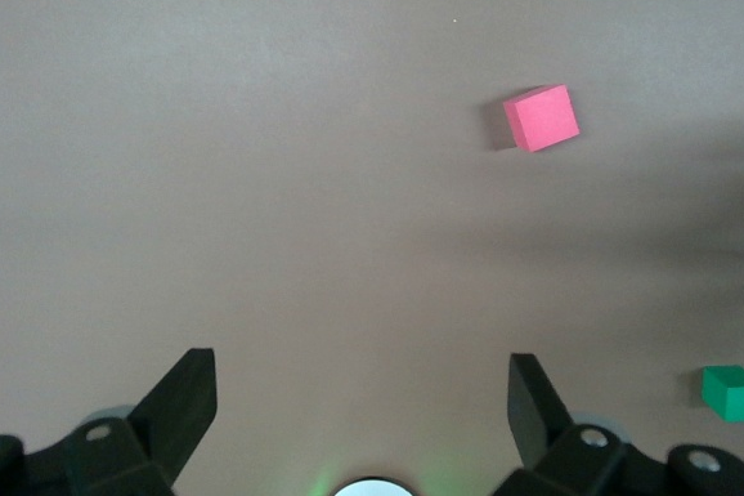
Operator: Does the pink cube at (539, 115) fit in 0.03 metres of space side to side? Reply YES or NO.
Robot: NO.
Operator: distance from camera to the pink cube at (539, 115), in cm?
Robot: Approx. 55.6 centimetres.
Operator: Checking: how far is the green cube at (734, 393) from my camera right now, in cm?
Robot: Approx. 63.4 centimetres.
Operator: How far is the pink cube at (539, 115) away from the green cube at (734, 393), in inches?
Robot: Approx. 17.6 inches.
